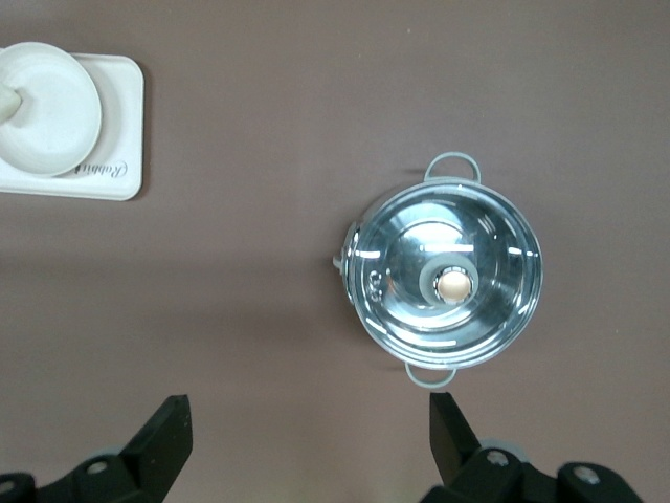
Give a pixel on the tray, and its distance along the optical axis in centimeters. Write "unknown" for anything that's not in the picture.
(115, 126), 64 centimeters
